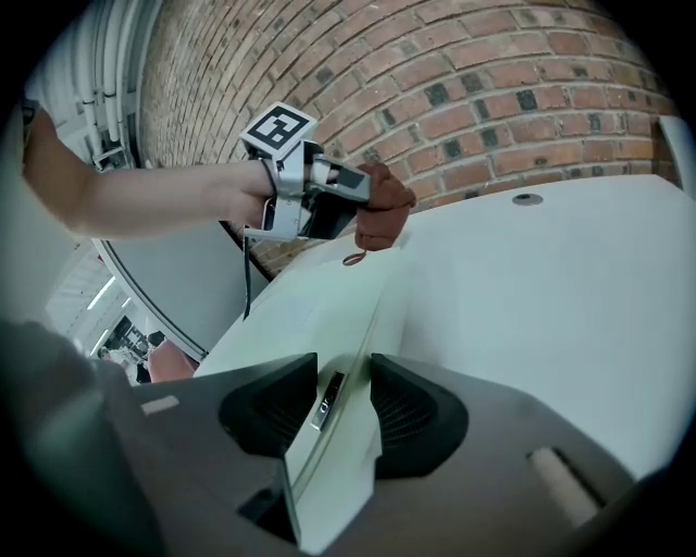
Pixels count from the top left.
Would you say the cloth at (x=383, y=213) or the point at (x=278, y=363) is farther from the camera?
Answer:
cloth at (x=383, y=213)
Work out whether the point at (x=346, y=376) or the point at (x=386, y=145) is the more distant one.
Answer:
point at (x=386, y=145)
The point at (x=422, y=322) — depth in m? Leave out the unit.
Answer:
0.165
